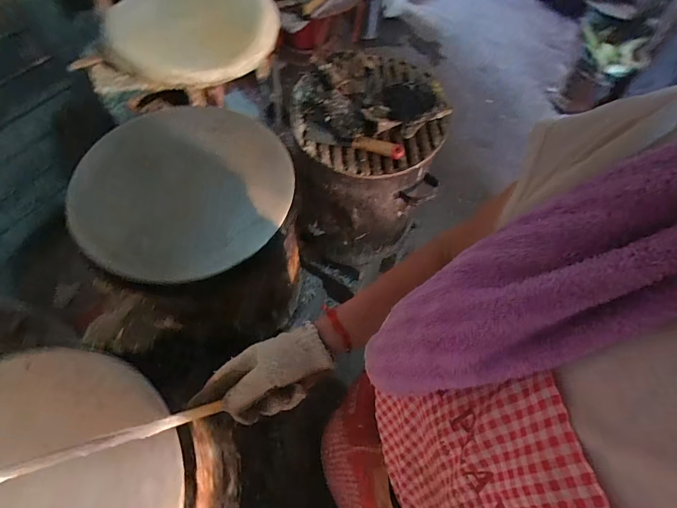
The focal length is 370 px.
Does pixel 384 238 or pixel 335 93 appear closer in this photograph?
pixel 335 93

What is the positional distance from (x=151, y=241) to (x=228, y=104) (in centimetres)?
56.6

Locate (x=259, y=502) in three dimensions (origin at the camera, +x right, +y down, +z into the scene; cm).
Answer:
(-24.2, 75.7, 114.3)

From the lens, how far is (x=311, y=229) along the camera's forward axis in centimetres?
116.7

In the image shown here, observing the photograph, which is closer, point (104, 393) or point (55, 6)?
point (104, 393)

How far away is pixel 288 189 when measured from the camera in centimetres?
68.4

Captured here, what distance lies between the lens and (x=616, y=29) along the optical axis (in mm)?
2132

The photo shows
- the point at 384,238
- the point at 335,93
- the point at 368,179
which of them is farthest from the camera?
the point at 384,238

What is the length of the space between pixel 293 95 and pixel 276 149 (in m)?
0.303

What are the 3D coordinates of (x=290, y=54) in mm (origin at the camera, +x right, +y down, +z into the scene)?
(-232, -963, 1809)

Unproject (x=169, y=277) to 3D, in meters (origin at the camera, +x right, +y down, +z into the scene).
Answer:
(-0.262, 0.036, 0.581)

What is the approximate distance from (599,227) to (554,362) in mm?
72

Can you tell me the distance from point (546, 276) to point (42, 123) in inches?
66.42

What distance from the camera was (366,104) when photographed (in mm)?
905

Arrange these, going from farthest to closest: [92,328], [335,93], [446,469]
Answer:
[92,328] → [335,93] → [446,469]

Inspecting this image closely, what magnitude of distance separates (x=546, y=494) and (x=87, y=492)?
1.629ft

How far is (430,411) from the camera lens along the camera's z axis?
282 millimetres

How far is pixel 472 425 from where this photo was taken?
24.6cm

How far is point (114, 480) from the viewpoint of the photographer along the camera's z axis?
17.46 inches

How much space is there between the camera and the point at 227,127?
2.359 ft

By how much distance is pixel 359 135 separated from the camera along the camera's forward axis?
85.6 centimetres

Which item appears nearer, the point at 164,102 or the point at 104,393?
the point at 104,393

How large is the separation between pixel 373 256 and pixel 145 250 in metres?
0.786
